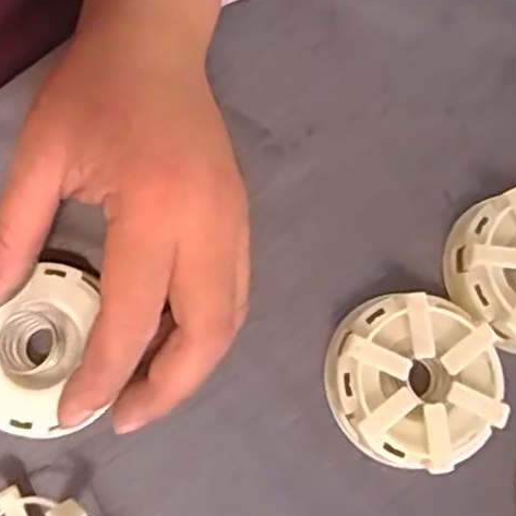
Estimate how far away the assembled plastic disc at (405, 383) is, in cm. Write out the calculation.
Endpoints: (324, 383), (504, 383)
Physical span ≈ 7.1 cm
Apparent span = 504 - 324 = 180 px
Focal length ≈ 730 px
Distance from the camera = focal length * physical span / apparent span = 730 * 7.1 / 180 = 28.8 cm
